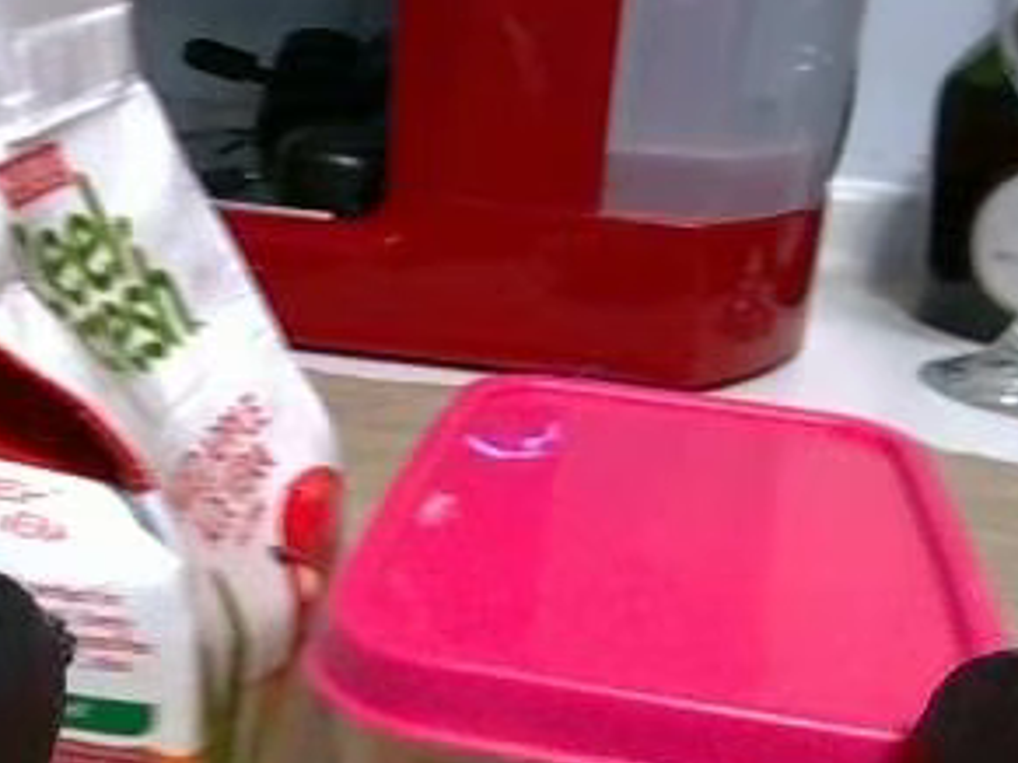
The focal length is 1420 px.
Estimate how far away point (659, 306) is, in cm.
40.9
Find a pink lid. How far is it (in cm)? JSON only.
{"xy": [655, 575], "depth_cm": 13.5}
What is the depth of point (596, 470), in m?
0.16
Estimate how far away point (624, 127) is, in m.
0.39
